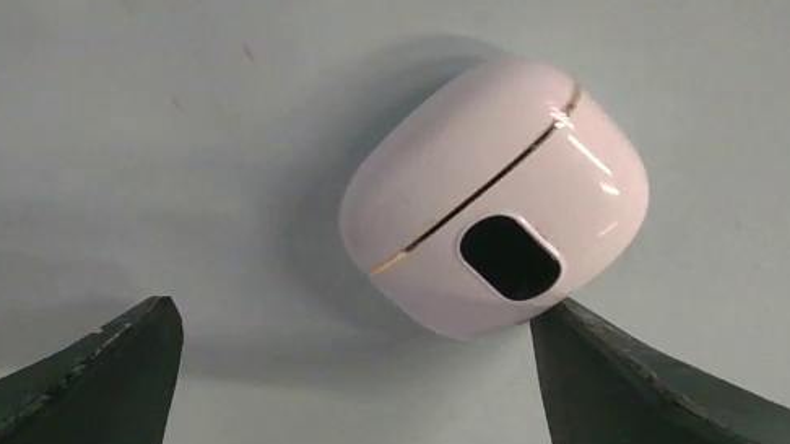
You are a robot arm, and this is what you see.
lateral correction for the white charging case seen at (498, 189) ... Right
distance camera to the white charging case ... 118 mm
